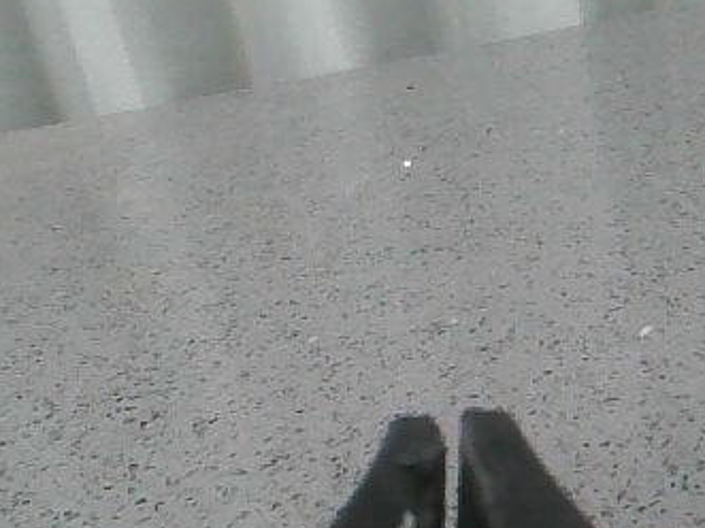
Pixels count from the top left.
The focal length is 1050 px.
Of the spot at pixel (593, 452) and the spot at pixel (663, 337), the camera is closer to the spot at pixel (593, 452).
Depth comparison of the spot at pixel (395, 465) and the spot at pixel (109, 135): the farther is the spot at pixel (109, 135).
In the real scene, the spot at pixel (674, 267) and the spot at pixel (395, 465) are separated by 257 mm, point to point.
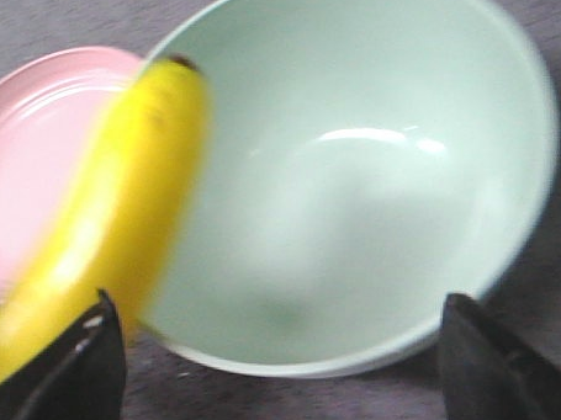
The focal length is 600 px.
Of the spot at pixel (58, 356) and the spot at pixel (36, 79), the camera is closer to the spot at pixel (58, 356).
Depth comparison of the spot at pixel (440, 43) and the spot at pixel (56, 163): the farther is the spot at pixel (56, 163).
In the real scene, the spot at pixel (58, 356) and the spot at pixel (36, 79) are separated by 410 mm, point to point.
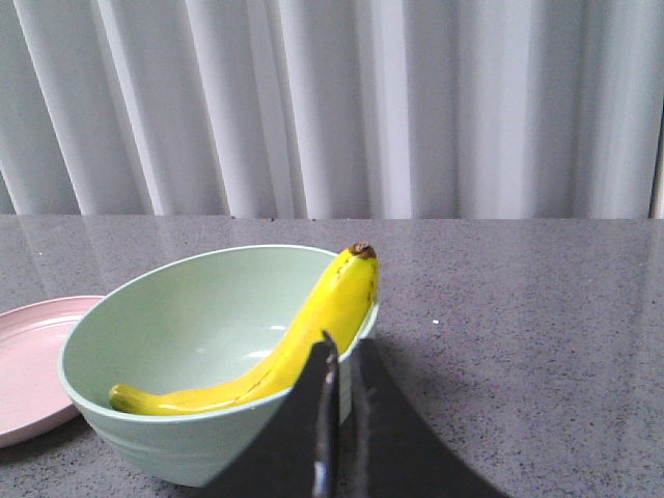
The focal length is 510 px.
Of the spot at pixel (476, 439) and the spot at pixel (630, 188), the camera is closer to the spot at pixel (476, 439).
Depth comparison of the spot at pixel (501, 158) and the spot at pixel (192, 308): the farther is the spot at pixel (501, 158).
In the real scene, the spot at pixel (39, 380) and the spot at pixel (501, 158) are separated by 559 mm, point to point.
